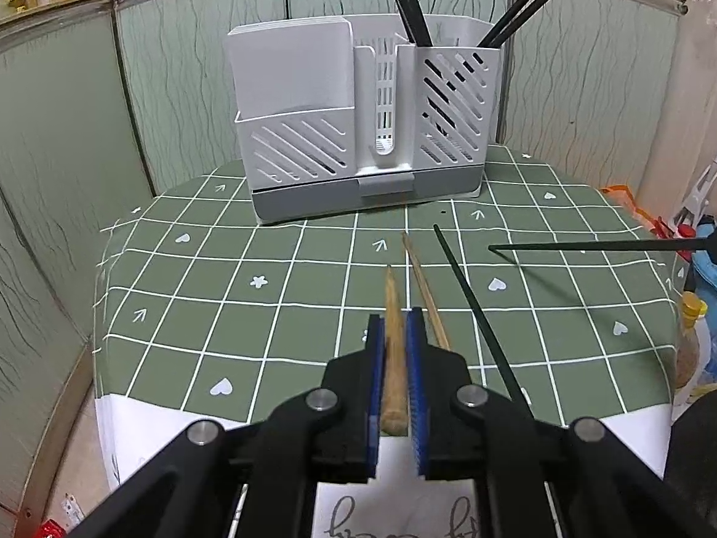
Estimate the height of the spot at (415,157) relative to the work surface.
5.2 centimetres
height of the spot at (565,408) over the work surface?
0.0 centimetres
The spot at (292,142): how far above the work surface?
8.0 centimetres
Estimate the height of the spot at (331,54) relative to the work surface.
15.4 centimetres
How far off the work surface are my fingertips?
10.6 centimetres
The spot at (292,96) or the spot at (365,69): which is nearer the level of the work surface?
The spot at (292,96)
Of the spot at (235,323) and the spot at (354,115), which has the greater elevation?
The spot at (354,115)
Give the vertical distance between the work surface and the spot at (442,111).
9.9 centimetres
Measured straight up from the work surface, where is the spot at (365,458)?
13.7 centimetres
